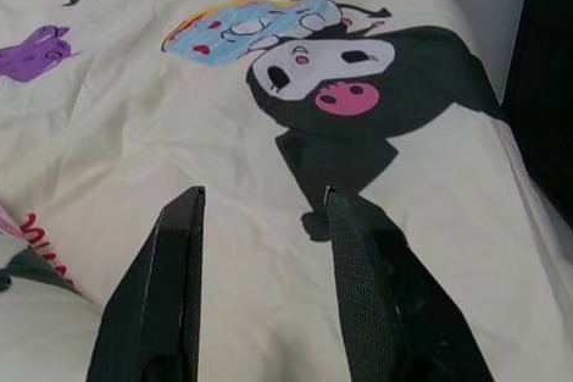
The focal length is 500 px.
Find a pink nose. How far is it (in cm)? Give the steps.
Pixel: (345, 87)
Endpoints: (315, 98), (379, 98)
Size in the image = 379 - 315 = 64 px
True size ≈ 4.0 cm
Distance = focal length · true size / size in the image = 500 · 4.0 / 64 = 31.2 cm
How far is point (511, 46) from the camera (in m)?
0.937
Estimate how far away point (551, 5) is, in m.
0.828
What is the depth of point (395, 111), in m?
0.295
